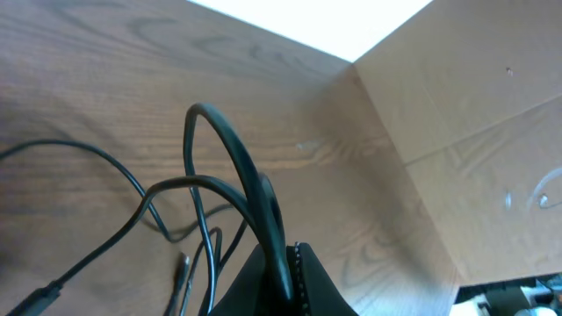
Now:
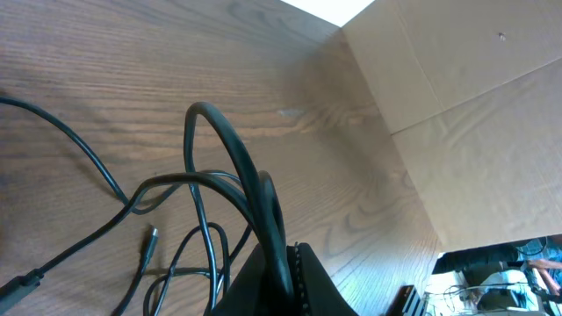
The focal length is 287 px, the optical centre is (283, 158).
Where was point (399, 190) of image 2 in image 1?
[414, 220]
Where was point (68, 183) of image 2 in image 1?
[113, 213]
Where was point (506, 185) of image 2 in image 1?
[525, 216]
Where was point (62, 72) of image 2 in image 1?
[111, 114]
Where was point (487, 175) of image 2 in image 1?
[504, 206]
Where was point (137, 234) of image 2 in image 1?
[172, 264]
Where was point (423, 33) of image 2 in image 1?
[432, 68]
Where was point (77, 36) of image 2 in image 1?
[124, 83]
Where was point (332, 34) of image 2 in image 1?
[345, 70]
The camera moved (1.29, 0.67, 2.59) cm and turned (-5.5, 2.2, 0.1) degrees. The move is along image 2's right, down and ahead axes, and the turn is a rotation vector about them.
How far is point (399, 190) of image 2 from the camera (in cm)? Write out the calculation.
Match in image 1: (414, 220)
Lens distortion: small
Corrected for the turn = (414, 220) rotated by (5.5, -2.2, -0.1) degrees = (399, 191)
Disparity in y = 191 − 190 = 1 px, too small to triangulate
Estimated depth ≈ 81.4 cm
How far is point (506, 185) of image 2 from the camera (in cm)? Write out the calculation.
Match in image 1: (525, 216)
Lens distortion: small
Corrected for the turn = (525, 216) rotated by (5.5, -2.2, -0.1) degrees = (504, 186)
Disparity in x = 504 − 506 = -2 px, too small to triangulate
Estimated depth ≈ 77.8 cm
